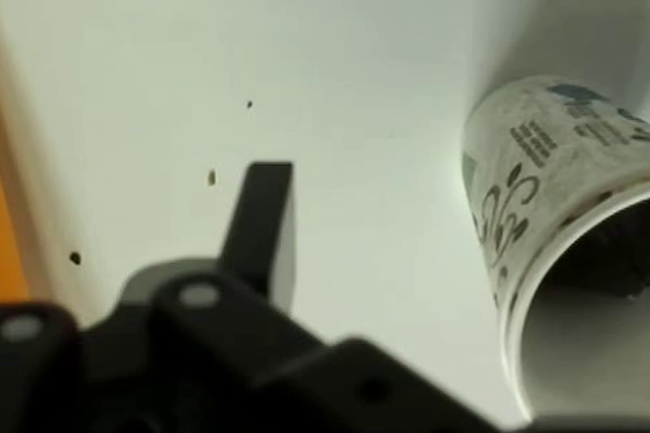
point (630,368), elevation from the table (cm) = 9.8
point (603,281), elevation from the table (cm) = 5.4
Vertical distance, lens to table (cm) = 33.1
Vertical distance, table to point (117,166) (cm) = 0.0
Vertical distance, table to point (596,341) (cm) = 8.3
